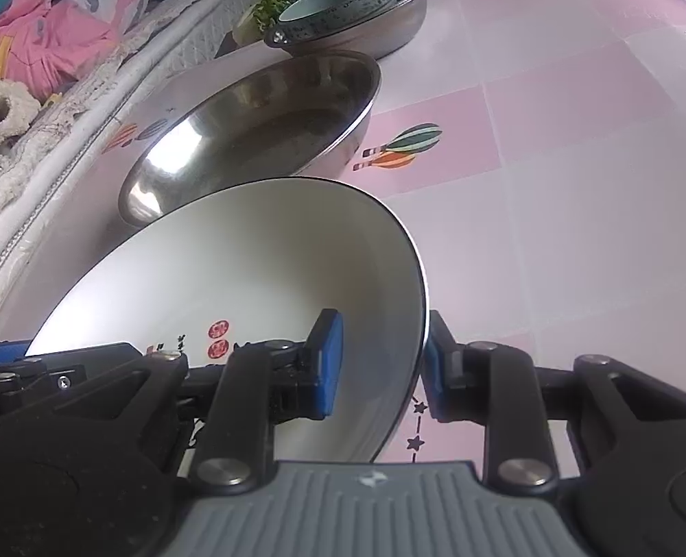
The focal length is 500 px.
From the look of it, the spot at (411, 547) is 0.049 m from the camera.
From the look of it, the spot at (624, 9) is 0.305 m from the camera.
From the look of it, the spot at (594, 255) is 0.189 m from the camera.
From the look of it, the spot at (428, 85) is 0.342 m from the camera.
From the look of it, the spot at (115, 1) is 1.078 m from the camera.
From the look of it, the spot at (95, 123) is 0.708 m from the camera.
